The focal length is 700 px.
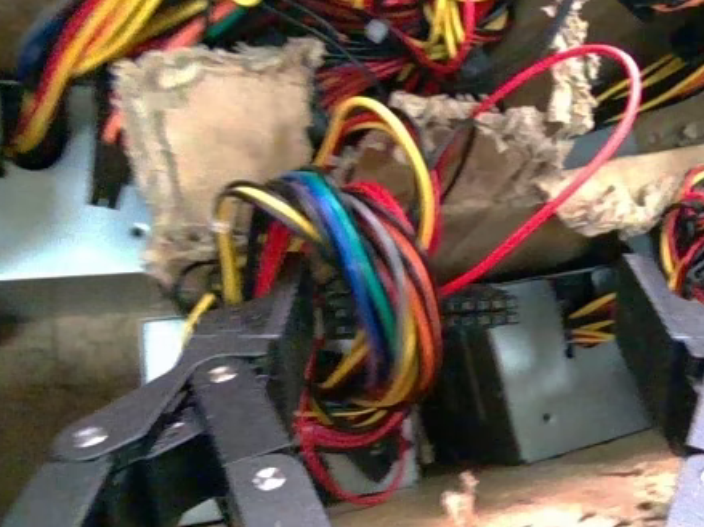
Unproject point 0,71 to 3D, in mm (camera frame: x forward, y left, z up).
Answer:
(221, 105, 58)

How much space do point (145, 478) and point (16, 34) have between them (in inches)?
6.01

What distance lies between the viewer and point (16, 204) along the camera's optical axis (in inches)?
8.62

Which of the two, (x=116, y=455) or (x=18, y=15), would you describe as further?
(x=18, y=15)

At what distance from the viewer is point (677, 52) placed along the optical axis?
22.1 cm

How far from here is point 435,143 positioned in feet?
0.549

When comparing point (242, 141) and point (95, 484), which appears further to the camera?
point (242, 141)

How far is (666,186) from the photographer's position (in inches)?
7.80

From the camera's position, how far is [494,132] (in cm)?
16.6

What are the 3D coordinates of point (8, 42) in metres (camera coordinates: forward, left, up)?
(0.208, 0.097, 0.063)

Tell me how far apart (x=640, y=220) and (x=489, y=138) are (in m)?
0.059

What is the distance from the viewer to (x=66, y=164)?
8.80 inches

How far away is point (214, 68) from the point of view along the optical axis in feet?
0.571

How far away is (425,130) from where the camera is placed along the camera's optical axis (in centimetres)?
16.5

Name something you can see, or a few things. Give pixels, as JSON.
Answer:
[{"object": "grey supply", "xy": [538, 382]}]

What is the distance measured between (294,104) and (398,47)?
3.0 cm
